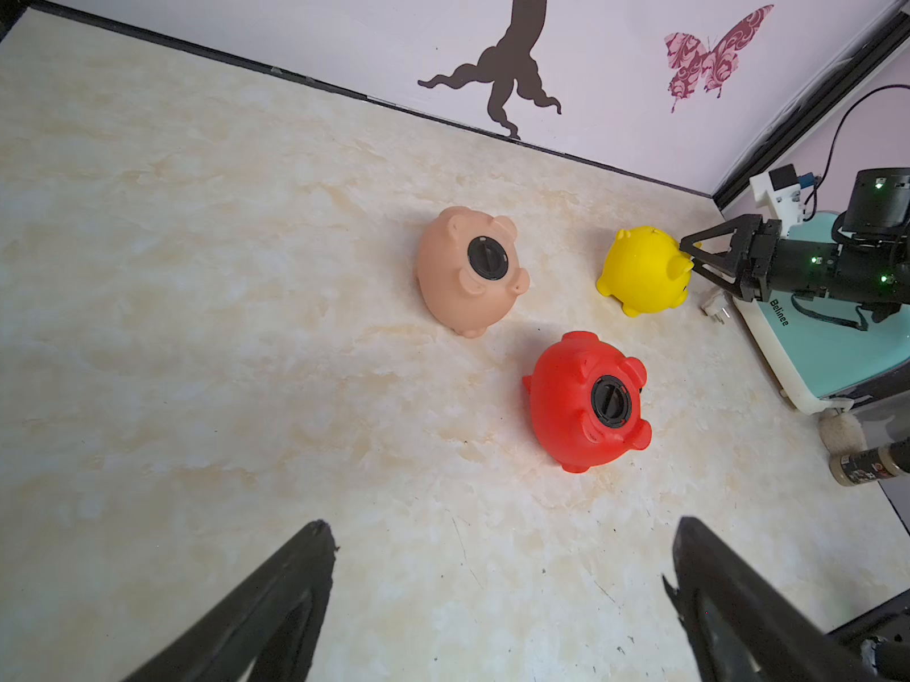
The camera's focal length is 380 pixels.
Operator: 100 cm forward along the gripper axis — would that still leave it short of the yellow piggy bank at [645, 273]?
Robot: no
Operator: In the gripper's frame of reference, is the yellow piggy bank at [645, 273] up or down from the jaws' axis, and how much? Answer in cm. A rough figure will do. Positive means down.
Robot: 7
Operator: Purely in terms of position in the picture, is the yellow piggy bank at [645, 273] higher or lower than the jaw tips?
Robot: higher
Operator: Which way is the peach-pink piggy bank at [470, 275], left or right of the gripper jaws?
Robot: left
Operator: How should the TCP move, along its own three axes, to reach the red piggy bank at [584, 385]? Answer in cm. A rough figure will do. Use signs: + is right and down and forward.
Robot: 7, 10, 21
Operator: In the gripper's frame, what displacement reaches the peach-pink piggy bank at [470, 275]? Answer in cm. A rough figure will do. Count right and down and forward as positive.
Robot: -3, 3, 26
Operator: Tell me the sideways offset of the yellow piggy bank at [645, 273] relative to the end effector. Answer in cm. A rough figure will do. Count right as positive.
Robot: 18
